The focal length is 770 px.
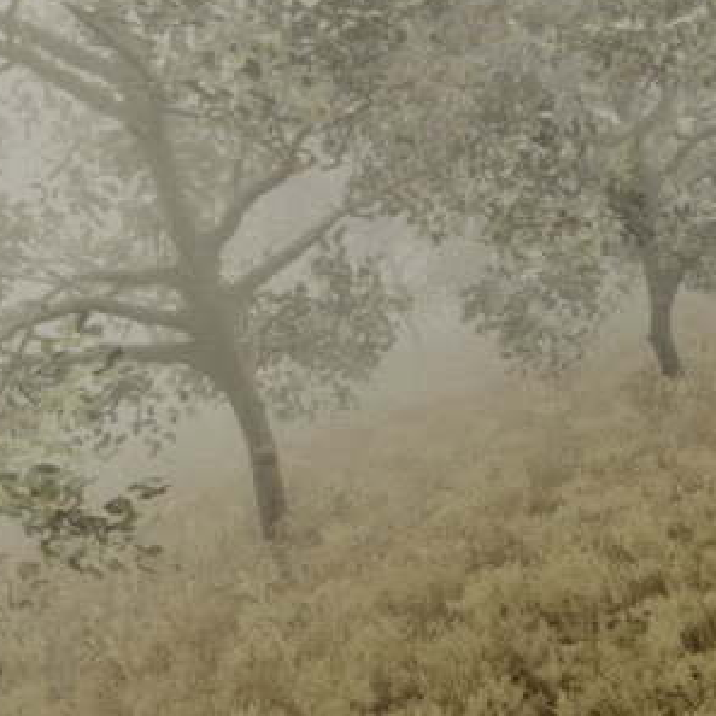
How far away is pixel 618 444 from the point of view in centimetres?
836

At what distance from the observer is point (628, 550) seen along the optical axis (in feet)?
19.3

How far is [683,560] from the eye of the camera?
18.4 feet

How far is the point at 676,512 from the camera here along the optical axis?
6.80 metres

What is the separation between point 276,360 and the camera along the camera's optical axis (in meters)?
14.5

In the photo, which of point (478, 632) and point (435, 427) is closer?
point (478, 632)

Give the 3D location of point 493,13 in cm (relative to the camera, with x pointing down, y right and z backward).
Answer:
(-325, 130, -705)

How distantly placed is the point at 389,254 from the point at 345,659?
25.2 m

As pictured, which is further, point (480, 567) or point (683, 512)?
point (480, 567)

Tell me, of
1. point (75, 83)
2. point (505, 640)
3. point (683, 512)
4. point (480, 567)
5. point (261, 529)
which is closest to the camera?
point (505, 640)

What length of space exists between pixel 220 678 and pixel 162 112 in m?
6.17

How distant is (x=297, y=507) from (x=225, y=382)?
181 cm

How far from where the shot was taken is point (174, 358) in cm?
1010

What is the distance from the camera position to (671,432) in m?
9.28

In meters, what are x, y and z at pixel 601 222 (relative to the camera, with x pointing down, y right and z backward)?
(-1.47, 2.68, -8.02)

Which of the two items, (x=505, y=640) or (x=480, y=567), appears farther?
(x=480, y=567)

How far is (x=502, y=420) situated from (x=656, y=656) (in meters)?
8.04

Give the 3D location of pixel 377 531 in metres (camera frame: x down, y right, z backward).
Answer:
(2.06, 0.32, -9.39)

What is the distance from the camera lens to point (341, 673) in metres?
5.67

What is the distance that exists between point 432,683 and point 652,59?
230 inches

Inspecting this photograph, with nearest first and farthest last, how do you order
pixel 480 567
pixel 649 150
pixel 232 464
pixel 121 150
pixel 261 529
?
pixel 480 567 < pixel 261 529 < pixel 121 150 < pixel 649 150 < pixel 232 464

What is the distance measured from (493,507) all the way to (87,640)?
4114 millimetres

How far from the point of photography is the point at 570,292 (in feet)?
48.5
